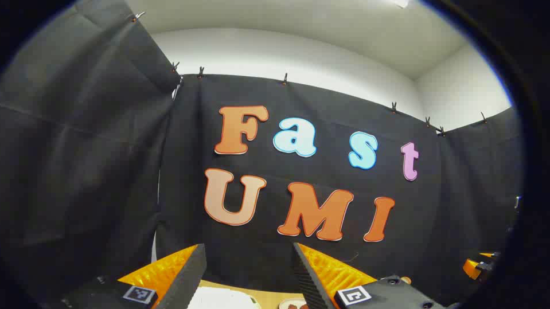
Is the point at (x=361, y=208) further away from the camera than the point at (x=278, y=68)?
no
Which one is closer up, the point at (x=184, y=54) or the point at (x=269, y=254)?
the point at (x=269, y=254)
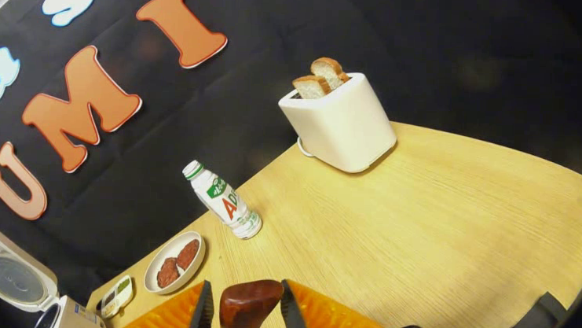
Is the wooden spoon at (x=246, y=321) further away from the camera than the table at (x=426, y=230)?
no
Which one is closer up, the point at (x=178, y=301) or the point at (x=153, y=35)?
the point at (x=178, y=301)
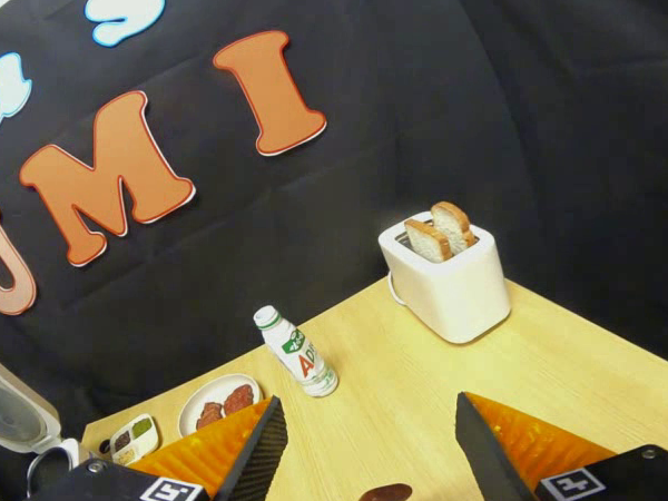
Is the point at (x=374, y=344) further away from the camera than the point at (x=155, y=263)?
no
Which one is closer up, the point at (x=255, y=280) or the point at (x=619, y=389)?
the point at (x=619, y=389)
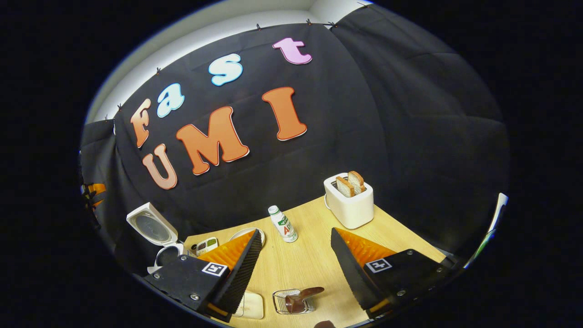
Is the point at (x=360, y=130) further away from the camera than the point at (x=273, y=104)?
yes
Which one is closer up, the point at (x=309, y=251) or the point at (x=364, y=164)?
the point at (x=309, y=251)
